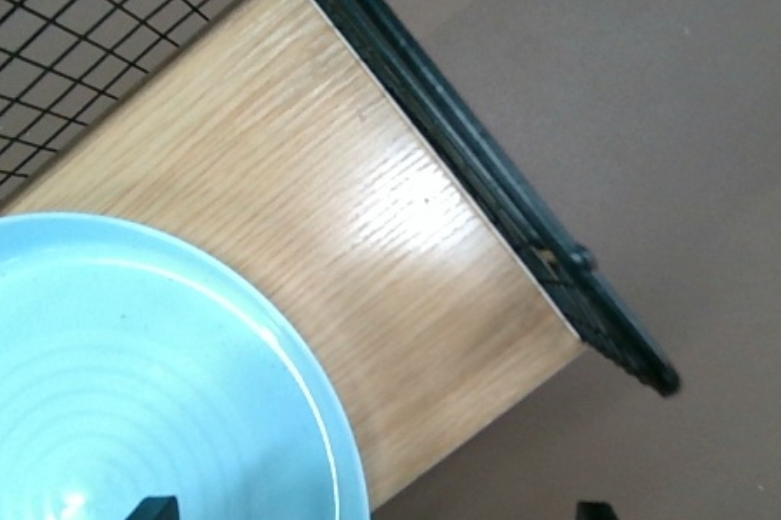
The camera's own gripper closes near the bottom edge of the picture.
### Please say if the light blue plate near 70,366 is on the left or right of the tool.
Confirmed: left.

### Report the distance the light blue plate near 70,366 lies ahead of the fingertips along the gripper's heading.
5.2 cm forward.

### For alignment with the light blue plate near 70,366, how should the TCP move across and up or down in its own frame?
Move 10.2 cm left and 2.5 cm up.

